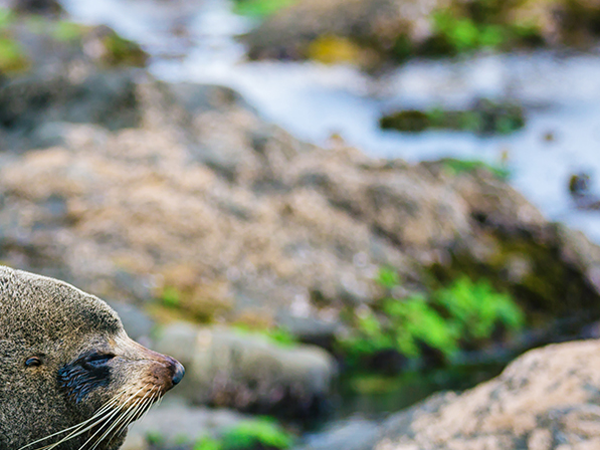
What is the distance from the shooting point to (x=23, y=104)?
995 cm

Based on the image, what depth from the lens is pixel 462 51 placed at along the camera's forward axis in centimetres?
1329

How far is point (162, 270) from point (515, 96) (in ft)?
17.8

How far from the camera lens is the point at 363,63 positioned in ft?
42.6

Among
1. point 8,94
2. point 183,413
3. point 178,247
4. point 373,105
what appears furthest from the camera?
point 373,105

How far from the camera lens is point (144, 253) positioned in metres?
8.10

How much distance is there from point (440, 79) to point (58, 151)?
16.4 ft

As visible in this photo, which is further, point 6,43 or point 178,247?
point 6,43

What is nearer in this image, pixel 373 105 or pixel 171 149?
pixel 171 149

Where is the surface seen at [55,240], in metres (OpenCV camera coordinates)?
(-1.61, 0.11, 7.94)

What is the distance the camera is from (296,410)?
7260 mm

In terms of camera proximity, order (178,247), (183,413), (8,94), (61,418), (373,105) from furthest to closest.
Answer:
(373,105), (8,94), (178,247), (183,413), (61,418)

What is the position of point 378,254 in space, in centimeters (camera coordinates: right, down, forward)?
(53, 20, 855)

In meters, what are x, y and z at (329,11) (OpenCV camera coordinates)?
(0.32, -2.38, 13.59)

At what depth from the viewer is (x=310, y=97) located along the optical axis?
12165 mm

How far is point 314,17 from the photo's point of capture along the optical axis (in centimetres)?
1356

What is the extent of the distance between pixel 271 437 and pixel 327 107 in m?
5.67

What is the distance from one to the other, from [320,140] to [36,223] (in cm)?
358

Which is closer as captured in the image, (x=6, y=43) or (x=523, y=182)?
(x=523, y=182)

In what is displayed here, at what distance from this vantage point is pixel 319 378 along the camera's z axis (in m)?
7.38

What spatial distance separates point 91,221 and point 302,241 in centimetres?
145

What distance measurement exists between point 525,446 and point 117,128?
5.12 metres

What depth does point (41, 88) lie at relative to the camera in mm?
9998
